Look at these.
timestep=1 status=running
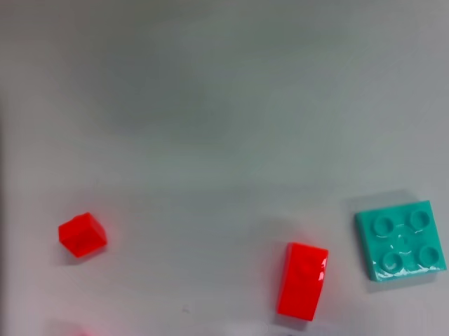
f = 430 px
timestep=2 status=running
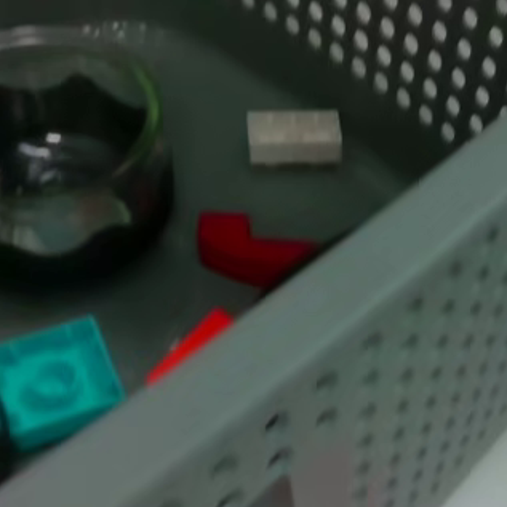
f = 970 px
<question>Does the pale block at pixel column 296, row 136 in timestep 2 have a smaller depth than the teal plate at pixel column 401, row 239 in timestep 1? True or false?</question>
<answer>False.</answer>
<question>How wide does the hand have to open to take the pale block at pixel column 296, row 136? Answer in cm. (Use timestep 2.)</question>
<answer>Roughly 1.9 cm.</answer>
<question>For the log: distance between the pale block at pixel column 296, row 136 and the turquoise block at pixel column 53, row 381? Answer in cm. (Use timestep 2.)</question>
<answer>Roughly 12.3 cm.</answer>
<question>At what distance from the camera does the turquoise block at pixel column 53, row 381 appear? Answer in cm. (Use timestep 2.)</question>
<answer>Roughly 27.5 cm.</answer>
